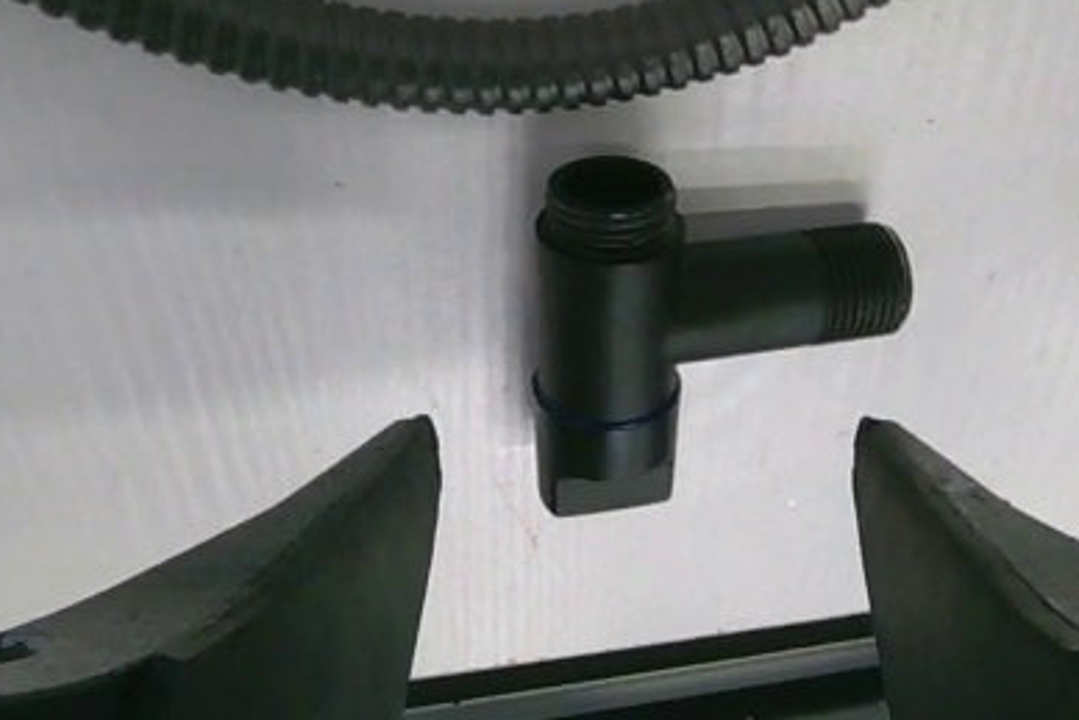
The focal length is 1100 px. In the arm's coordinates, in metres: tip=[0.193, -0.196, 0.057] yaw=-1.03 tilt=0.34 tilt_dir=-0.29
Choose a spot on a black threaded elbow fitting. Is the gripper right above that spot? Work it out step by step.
Black threaded elbow fitting: at (635, 304)
Spot straight below the gripper: (620, 369)
Error right in the picture ≈ 0.001 m
Error up in the picture ≈ 0.012 m
Picture right, in the arm's axes = (cos(yaw), sin(yaw)) = (cos(-1.03), sin(-1.03)) = (0.515, -0.857)
Picture up, in the arm's axes = (-sin(yaw), cos(yaw)) = (0.857, 0.515)
Move = error right × picture right + error up × picture up = 0.001 × (0.515, -0.857) + 0.012 × (0.857, 0.515) = (0.011, 0.005) m
Target = tip + move = (0.193, -0.196) + (0.011, 0.005) = (0.204, -0.191) m
Length of the move = √(0.011² + 0.005²) = 0.012 m
Lined up (within 0.02 m)? 0.012 < 0.02, so yes
